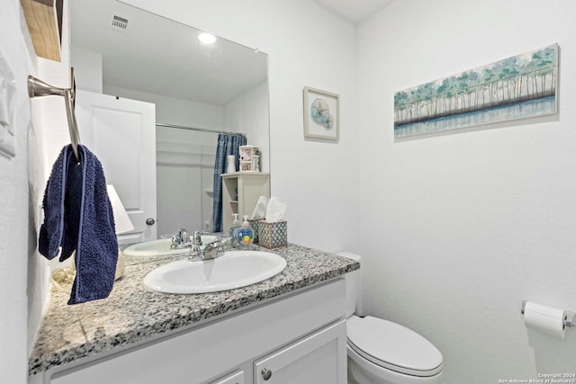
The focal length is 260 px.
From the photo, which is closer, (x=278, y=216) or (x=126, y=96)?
(x=126, y=96)

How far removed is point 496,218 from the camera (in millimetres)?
1297

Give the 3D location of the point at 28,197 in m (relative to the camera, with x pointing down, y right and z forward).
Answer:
(0.01, -0.51, 0.50)

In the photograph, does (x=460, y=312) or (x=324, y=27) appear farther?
(x=324, y=27)

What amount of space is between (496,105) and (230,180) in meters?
1.39

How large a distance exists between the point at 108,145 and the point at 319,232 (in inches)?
48.5

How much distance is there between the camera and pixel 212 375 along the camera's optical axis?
0.69 m

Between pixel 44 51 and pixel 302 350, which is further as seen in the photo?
pixel 302 350

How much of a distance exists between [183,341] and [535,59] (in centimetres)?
176

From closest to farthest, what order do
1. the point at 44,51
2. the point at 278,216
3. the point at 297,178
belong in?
the point at 44,51 < the point at 278,216 < the point at 297,178

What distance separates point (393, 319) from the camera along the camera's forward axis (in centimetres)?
174

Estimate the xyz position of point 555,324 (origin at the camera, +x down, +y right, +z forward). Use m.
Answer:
(0.55, 1.10, 1.07)

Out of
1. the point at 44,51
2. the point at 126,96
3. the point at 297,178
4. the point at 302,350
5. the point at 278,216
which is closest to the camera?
the point at 44,51

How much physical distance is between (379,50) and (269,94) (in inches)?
35.6

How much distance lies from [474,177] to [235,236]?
1291 mm

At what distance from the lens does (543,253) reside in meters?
1.17

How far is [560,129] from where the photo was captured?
112 centimetres

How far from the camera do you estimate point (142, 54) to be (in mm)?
1135

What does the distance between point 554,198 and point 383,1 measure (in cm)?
149

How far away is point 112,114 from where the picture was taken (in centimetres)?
104

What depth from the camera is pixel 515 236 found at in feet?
4.07

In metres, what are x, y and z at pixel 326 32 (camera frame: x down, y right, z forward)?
(-1.07, 0.26, 1.74)

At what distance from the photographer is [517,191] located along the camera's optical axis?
48.4 inches
